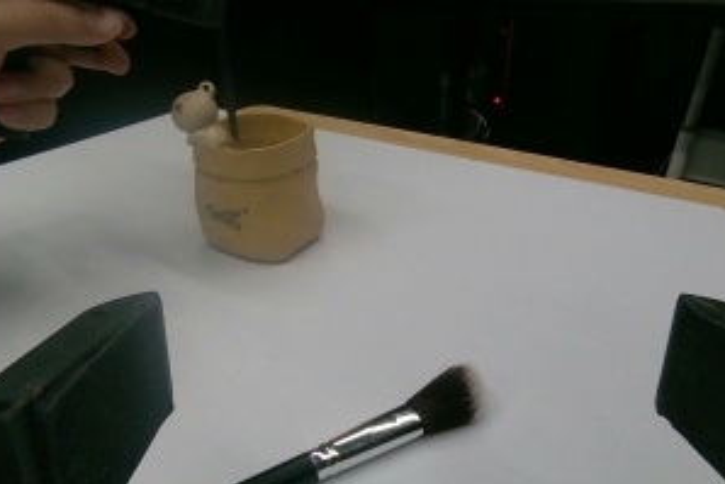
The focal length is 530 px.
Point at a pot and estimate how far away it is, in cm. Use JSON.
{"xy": [256, 183], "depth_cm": 31.0}
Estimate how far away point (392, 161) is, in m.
0.487
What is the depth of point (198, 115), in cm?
30.9
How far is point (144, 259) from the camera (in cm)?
35.4
